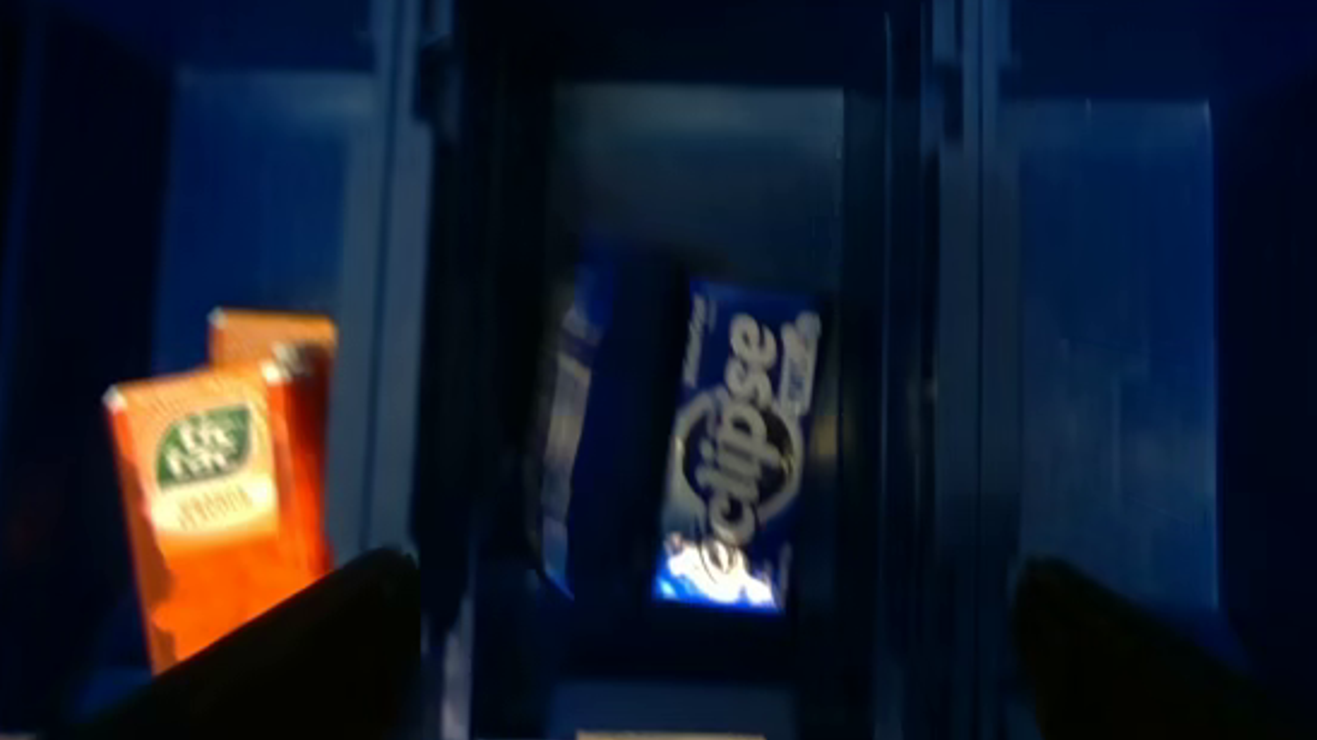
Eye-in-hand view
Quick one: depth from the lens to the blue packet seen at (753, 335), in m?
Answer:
0.188 m
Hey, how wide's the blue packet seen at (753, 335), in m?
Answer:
0.031 m
